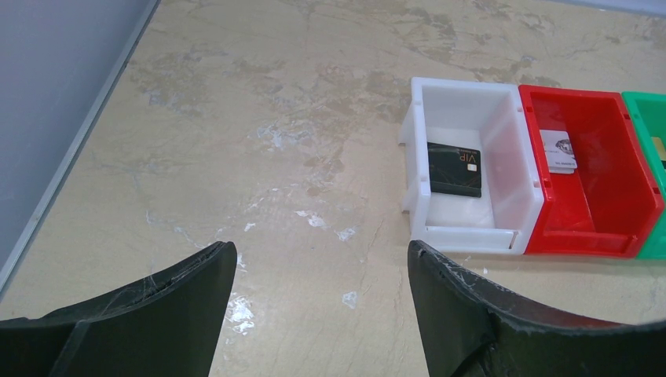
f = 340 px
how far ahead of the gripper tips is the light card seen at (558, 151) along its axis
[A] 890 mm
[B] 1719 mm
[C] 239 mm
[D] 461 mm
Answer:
[C]
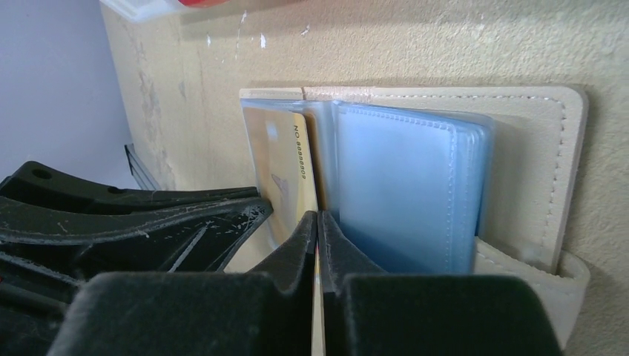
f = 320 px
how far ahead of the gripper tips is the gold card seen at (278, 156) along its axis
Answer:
31 mm.
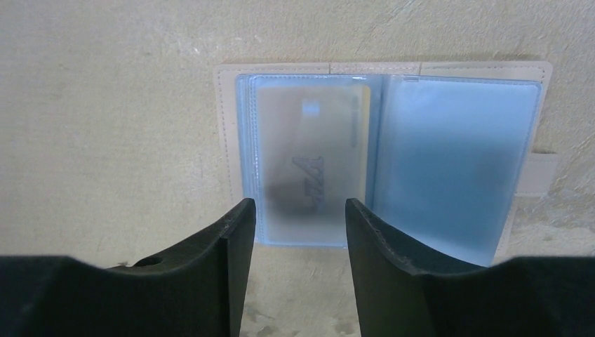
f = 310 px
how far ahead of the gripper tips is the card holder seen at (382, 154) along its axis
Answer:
25 mm.
